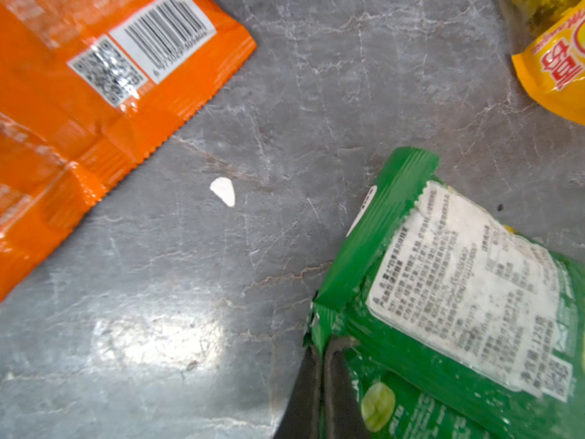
range to point <95, 338> ... 111 millimeters
point <266, 195> depth from viewpoint ... 110 millimeters
range to point <533, 178> ... 114 millimeters
distance from camera to point <234, 210> ... 110 millimeters
depth of point <512, 45> ... 108 millimeters
depth of point <276, 293> ... 112 millimeters
